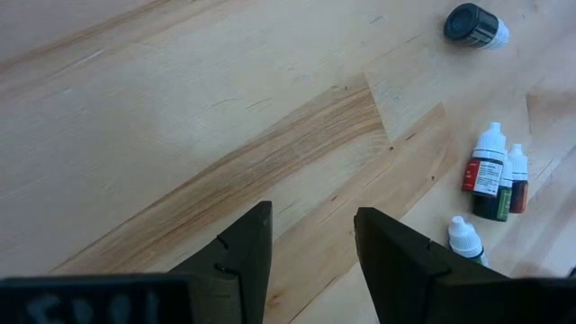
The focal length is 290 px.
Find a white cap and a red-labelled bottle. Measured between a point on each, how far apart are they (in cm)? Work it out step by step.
White cap: pixel (464, 238), depth ≈ 17.8 cm
Red-labelled bottle: pixel (482, 174), depth ≈ 18.0 cm
Offset in the image plane ≈ 4.2 cm
Depth offset = 18.0 − 17.8 = 0.2 cm
Straight-line distance = √(offset in the image plane² + depth offset²) = √(4.2² + 0.2²) = 4.2 cm
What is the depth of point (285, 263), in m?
0.132
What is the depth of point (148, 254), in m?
0.103
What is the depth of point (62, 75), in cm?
8.5
